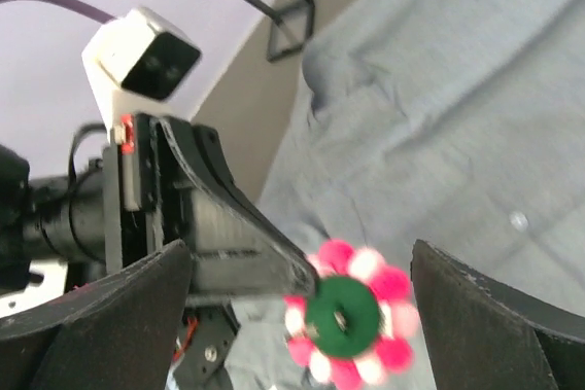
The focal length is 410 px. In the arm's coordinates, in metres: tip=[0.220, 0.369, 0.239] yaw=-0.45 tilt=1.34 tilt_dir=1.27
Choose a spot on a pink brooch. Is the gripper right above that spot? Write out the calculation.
Pink brooch: at (348, 331)
Where the gripper would land: (365, 274)
Offset right in the image ≈ -0.013 m
Offset up in the image ≈ -0.025 m
Image right, in the arm's axes = (cos(yaw), sin(yaw)) = (cos(-0.45), sin(-0.45)) = (0.900, -0.435)
Image up, in the arm's axes = (-sin(yaw), cos(yaw)) = (0.435, 0.900)
Move = offset right × image right + offset up × image up = -0.013 × (0.900, -0.435) + (-0.025) × (0.435, 0.900) = (-0.023, -0.017) m
Target = tip + move = (0.220, 0.369) + (-0.023, -0.017) = (0.197, 0.352) m
Length of the move = √((-0.023)² + (-0.017)²) = 0.029 m
Lined up (within 0.02 m)? 0.029 ≥ 0.02, so no
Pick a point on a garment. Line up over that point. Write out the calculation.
Garment: at (466, 120)
Where the gripper would land: (365, 274)
Offset right in the image ≈ 0.032 m
Offset up in the image ≈ 0.166 m
Image right, in the arm's axes = (cos(yaw), sin(yaw)) = (cos(-0.45), sin(-0.45)) = (0.900, -0.435)
Image up, in the arm's axes = (-sin(yaw), cos(yaw)) = (0.435, 0.900)
Move = offset right × image right + offset up × image up = 0.032 × (0.900, -0.435) + 0.166 × (0.435, 0.900) = (0.101, 0.135) m
Target = tip + move = (0.220, 0.369) + (0.101, 0.135) = (0.321, 0.504) m
Length of the move = √(0.101² + 0.135²) = 0.169 m
Lined up to begin with (within 0.02 m)? 0.169 ≥ 0.02, so no
